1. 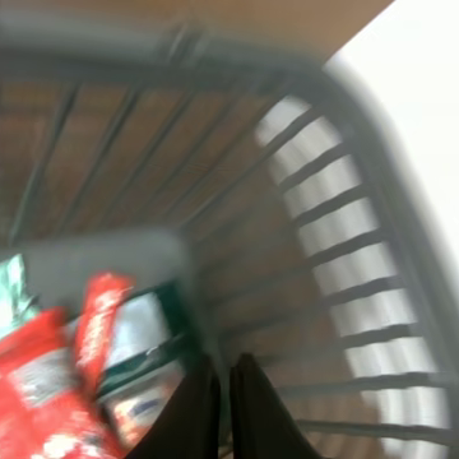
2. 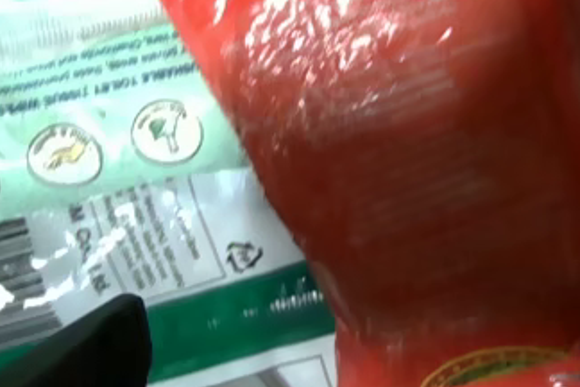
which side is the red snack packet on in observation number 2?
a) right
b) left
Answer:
a
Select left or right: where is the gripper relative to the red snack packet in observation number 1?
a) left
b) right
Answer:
b
